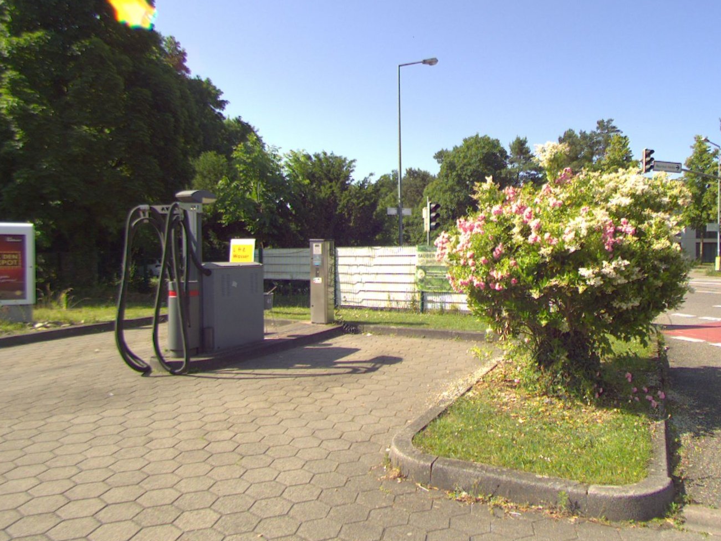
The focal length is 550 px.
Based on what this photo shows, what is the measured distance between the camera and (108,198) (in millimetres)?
14813

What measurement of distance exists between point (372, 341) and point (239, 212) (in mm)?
10920

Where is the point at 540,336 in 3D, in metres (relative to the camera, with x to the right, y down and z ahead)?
(1.83, 0.65, 5.44)

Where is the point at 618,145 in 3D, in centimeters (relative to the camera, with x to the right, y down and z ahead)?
(2628, -1224, 5356)

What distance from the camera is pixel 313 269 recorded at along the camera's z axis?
31.8ft

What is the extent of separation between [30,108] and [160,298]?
938 centimetres

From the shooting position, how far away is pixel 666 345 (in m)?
8.00

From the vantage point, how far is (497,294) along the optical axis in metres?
5.36

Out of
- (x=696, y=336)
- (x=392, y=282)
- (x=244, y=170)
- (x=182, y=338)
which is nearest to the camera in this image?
(x=182, y=338)

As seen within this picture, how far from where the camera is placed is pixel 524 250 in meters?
4.67

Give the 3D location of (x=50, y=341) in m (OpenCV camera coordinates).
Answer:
(-4.75, 1.05, 9.06)

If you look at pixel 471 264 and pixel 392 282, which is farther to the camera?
pixel 392 282

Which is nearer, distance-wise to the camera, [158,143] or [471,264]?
[471,264]

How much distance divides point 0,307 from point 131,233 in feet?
16.1

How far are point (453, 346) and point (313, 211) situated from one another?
11.9m

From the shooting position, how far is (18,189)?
543 inches

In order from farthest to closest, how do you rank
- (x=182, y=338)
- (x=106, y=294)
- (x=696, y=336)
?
1. (x=106, y=294)
2. (x=696, y=336)
3. (x=182, y=338)

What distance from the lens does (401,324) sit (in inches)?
368

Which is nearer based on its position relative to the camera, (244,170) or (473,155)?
(244,170)

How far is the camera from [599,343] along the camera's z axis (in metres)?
6.10

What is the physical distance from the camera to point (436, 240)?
18.3 feet

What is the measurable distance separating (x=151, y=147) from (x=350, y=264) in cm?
646

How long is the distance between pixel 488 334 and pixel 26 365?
569cm
